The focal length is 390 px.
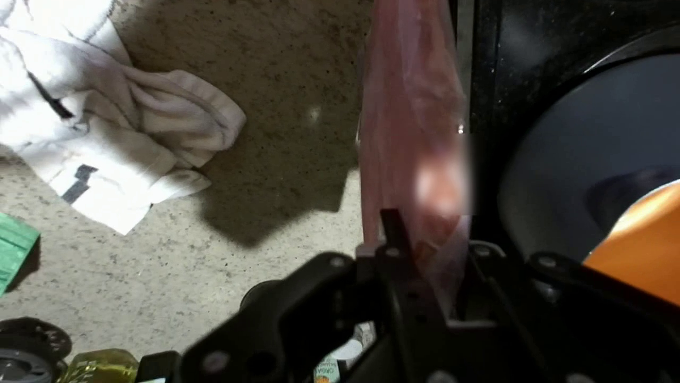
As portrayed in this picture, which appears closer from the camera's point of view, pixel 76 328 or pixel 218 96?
pixel 218 96

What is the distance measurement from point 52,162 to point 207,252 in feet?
0.582

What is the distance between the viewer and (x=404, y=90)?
152 millimetres

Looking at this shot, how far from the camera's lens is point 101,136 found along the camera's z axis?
30.7 centimetres

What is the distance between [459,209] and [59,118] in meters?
0.287

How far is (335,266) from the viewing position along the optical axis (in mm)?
117

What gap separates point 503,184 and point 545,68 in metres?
0.105

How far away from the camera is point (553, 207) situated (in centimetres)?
28.6

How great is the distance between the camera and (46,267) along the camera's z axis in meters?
0.435

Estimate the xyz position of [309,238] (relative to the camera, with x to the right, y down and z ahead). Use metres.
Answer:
(-0.041, 0.055, 0.466)

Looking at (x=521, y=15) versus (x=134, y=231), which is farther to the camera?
(x=134, y=231)

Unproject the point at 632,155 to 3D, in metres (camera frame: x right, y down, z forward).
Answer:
(0.181, -0.023, 0.245)

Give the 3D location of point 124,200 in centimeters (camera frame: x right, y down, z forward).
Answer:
(-20.7, 0.8, 36.9)

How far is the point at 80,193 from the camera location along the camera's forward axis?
36.3 centimetres

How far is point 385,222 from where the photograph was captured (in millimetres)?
154

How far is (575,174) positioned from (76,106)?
35.7 centimetres

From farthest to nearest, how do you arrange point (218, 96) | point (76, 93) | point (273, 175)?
point (273, 175), point (218, 96), point (76, 93)

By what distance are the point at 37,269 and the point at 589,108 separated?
56.2 cm

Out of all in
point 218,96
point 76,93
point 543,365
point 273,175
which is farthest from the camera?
point 273,175

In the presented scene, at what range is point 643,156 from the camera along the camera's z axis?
0.787ft

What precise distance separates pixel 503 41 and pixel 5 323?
62.8cm

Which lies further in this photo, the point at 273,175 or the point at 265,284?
the point at 265,284

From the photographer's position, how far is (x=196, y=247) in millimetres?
447
